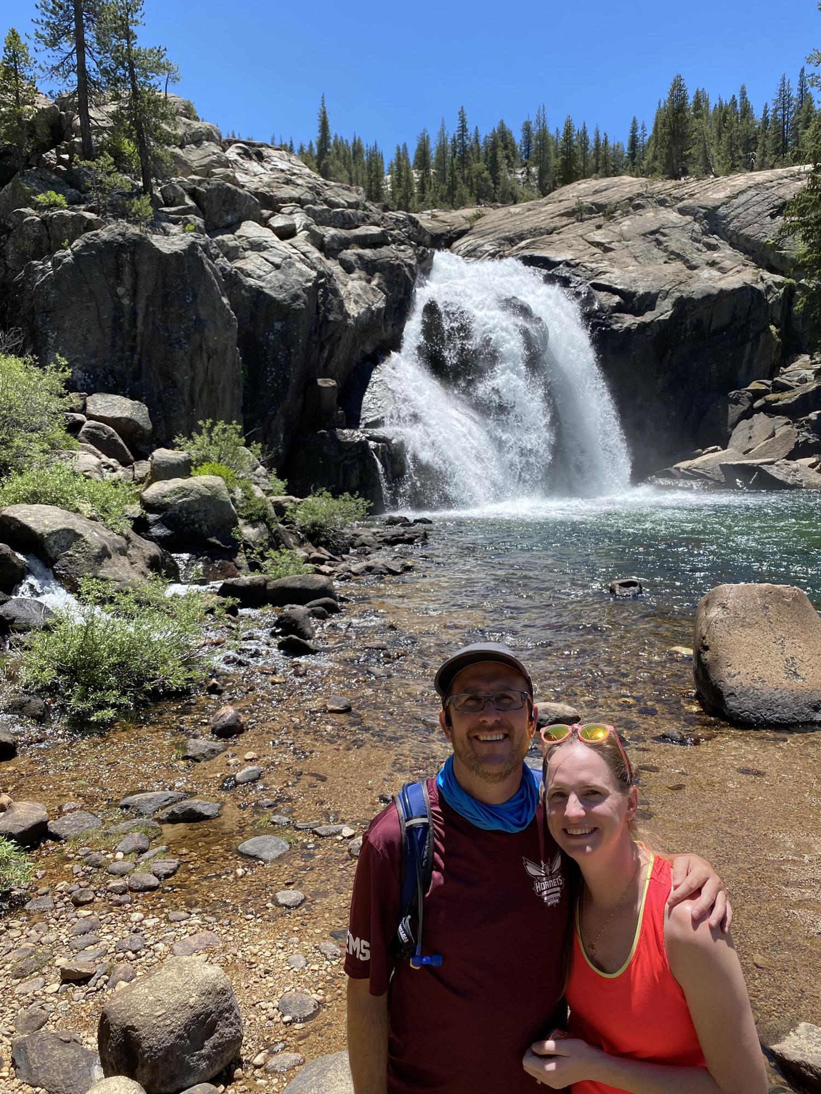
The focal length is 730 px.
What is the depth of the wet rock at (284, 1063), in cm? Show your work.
Edges: (264, 1070), (299, 1054)
Actual span ≈ 19.4 cm
Span in pixels = sqrt((299 - 264)^2 + (1070 - 1054)^2) = 38 px
Distance from the camera = focal length * actual span / span in pixels = 730 * 19.4 / 38 = 372.7 cm
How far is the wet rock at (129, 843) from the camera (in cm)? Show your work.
Edges: (114, 848), (149, 844)
Actual span ≈ 27.9 cm
Span in pixels = sqrt((149 - 114)^2 + (848 - 844)^2) = 35 px
Distance from the camera = focal length * actual span / span in pixels = 730 * 27.9 / 35 = 581.9 cm
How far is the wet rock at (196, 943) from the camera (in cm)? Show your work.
Edges: (171, 952), (217, 936)
Actual span ≈ 30.3 cm
Span in pixels = sqrt((217 - 171)^2 + (952 - 936)^2) = 49 px
Distance from the camera = focal length * actual span / span in pixels = 730 * 30.3 / 49 = 451.4 cm
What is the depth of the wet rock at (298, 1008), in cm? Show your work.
Edges: (277, 1006), (319, 1006)
Actual span ≈ 23.4 cm
Span in pixels = 319 - 277 = 42 px
Distance from the camera = focal length * actual span / span in pixels = 730 * 23.4 / 42 = 406.7 cm
